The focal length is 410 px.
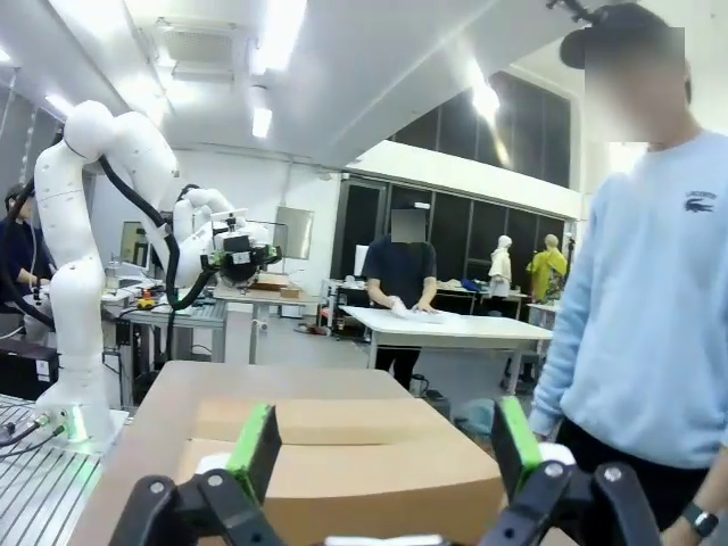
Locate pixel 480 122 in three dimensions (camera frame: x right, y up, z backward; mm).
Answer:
(1768, 2459, -5779)

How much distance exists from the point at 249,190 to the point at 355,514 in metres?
5.764

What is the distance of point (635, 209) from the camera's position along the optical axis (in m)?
0.552

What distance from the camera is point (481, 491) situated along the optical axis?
15.35 inches

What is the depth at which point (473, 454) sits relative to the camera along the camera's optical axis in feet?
1.488

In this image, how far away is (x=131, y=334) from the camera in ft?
6.381

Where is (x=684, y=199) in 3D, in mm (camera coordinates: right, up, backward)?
(466, 122, -461)

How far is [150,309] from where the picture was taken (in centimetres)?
196.8

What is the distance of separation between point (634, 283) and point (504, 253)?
5566 mm

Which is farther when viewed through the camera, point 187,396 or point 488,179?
point 488,179

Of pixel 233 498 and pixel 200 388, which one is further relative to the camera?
pixel 200 388

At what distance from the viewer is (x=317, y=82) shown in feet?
10.198

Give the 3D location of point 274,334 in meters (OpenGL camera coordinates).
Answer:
(-1.009, -0.579, -4.495)

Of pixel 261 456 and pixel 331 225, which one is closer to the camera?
pixel 261 456

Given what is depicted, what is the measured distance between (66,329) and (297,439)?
0.532 meters

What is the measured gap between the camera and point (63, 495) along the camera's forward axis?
0.503 metres

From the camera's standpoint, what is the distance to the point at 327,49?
8.316 feet

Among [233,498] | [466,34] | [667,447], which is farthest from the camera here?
[466,34]

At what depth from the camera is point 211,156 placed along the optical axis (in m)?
5.416

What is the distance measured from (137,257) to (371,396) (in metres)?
2.554

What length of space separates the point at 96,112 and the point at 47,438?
0.661 metres

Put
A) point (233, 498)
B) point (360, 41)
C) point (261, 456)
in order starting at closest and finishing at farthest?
1. point (233, 498)
2. point (261, 456)
3. point (360, 41)

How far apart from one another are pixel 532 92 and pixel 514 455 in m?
7.141
